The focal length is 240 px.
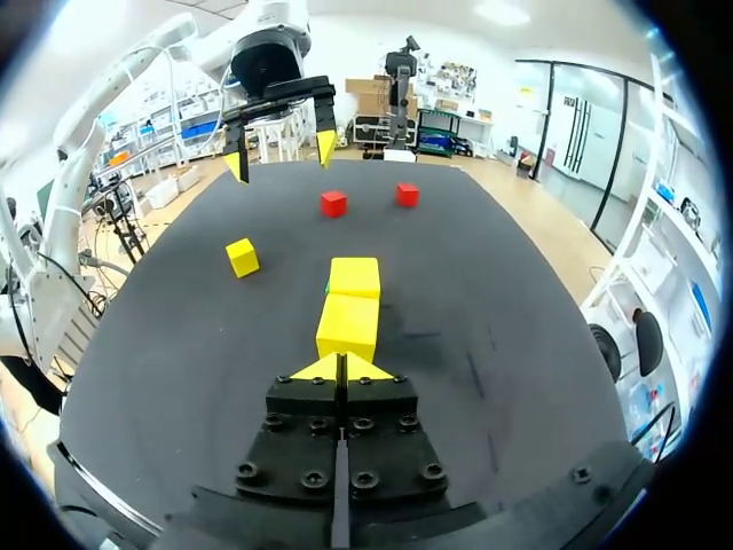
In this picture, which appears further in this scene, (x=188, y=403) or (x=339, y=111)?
(x=339, y=111)

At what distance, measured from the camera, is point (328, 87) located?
21.3 centimetres

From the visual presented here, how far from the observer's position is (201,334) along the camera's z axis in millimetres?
208

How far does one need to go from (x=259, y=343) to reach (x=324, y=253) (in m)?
0.14

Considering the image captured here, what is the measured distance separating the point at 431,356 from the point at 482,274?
146 millimetres

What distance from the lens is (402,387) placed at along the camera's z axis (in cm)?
6.8

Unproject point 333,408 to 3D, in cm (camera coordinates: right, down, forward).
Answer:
(-0.5, 4.2, 6.3)

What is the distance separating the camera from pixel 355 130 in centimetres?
322.9

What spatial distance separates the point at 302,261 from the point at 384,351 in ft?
0.49

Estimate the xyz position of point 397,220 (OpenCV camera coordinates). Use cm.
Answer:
(7.4, -7.3, 37.3)

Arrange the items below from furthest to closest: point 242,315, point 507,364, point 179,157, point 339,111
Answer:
point 339,111, point 179,157, point 242,315, point 507,364

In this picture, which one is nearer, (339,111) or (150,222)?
(150,222)

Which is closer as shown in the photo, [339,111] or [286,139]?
[286,139]

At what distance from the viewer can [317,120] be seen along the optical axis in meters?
0.22

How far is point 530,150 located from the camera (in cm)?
305.2

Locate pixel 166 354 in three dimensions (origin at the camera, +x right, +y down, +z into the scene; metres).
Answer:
(-0.189, 0.090, 0.183)

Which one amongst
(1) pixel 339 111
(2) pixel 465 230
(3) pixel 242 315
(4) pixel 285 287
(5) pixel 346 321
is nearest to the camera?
(5) pixel 346 321

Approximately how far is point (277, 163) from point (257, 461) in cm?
67.5

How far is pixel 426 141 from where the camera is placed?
3444 mm

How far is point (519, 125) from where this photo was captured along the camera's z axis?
10.337 ft

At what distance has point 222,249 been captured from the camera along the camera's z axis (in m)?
0.31

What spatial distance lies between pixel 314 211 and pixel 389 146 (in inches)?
91.62

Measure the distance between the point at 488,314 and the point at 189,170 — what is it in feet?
11.55
